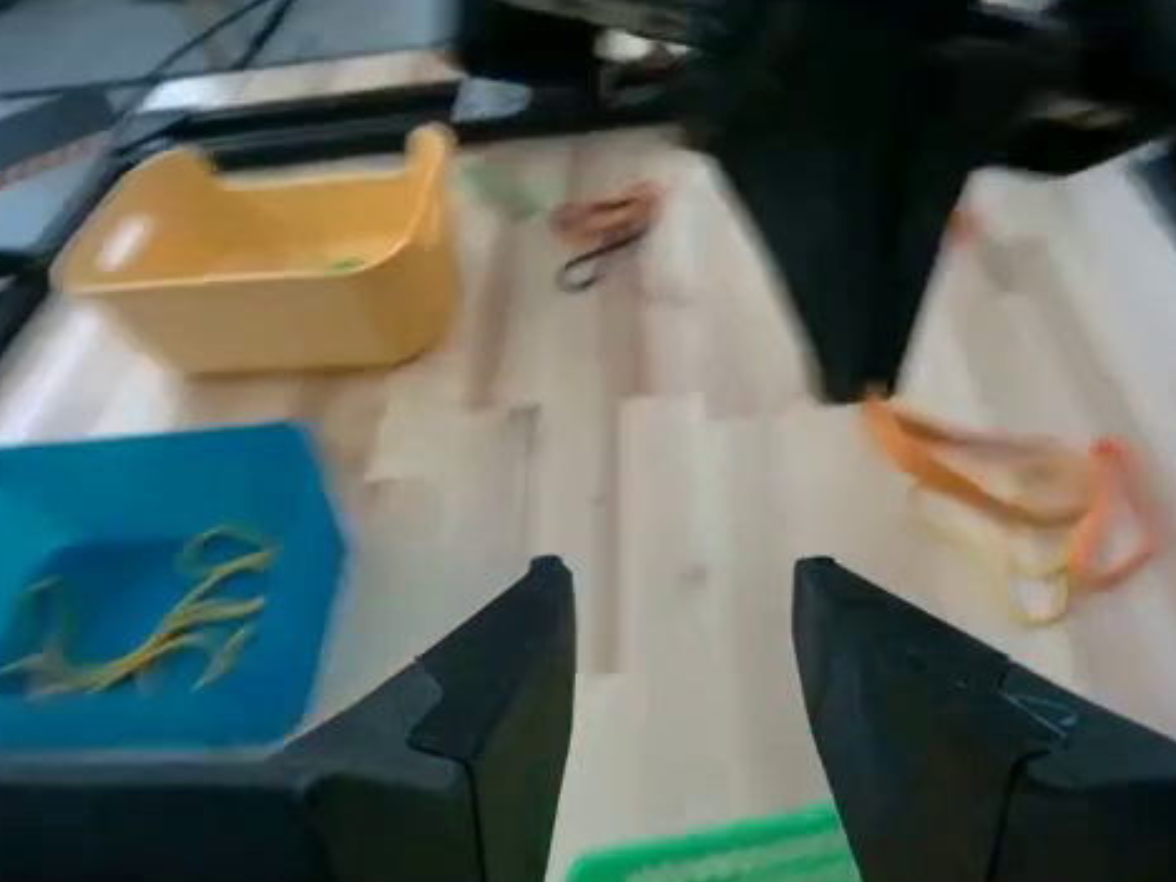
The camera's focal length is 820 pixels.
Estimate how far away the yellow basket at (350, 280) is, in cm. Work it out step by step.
True span ≈ 21.4 cm
Edges: (55, 261), (452, 243)
Apparent span = √((452 − 55)² + (261 − 243)²) = 397 px
Depth = focal length × true span / apparent span = 820 × 21.4 / 397 = 44.2 cm
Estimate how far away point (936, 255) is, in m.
0.18
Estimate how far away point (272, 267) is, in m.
0.55
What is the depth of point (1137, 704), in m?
0.30
